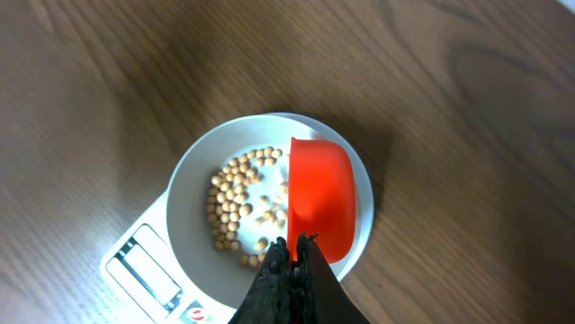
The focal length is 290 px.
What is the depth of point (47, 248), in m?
0.261
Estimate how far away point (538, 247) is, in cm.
25.2
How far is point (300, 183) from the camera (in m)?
0.125
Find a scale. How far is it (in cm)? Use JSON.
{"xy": [140, 270], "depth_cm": 24.0}
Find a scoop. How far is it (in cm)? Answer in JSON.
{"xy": [322, 187], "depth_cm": 12.5}
